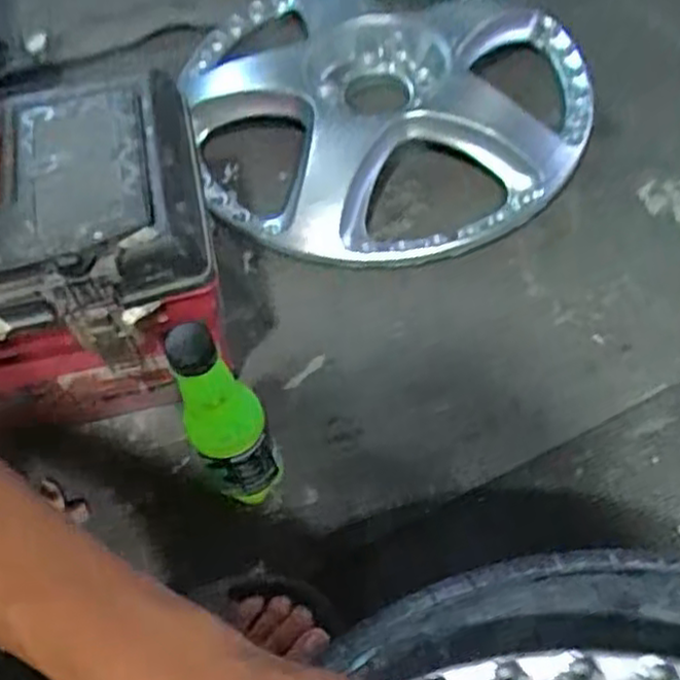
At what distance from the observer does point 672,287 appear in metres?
0.69

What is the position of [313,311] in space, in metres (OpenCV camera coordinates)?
(-0.025, -0.027, 0.717)

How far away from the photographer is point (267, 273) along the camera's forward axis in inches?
29.26

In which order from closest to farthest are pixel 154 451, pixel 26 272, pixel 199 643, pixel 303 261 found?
pixel 199 643 < pixel 26 272 < pixel 154 451 < pixel 303 261

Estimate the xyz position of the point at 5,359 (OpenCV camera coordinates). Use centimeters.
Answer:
(-24.4, 1.5, 55.8)

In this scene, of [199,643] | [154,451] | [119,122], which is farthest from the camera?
[154,451]

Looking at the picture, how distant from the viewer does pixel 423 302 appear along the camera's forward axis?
2.319 ft

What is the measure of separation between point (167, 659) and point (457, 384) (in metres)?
0.44

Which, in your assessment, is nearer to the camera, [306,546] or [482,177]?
[306,546]

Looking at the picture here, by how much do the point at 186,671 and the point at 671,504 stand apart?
44.7cm

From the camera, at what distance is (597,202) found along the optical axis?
752 mm

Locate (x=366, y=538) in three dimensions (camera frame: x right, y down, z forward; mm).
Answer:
(21, 158, 598)

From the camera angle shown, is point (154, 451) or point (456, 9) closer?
point (154, 451)

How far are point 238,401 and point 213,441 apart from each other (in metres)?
0.04

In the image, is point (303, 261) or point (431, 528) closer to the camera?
point (431, 528)

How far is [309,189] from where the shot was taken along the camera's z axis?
75.8cm

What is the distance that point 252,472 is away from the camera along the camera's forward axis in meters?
0.56

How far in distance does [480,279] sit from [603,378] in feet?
0.48

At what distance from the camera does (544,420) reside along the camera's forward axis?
24.89 inches

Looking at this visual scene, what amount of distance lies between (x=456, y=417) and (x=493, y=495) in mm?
77

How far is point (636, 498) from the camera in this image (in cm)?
58.9

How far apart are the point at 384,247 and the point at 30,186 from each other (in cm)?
31.0

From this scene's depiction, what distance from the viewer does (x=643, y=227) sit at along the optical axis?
72.5cm
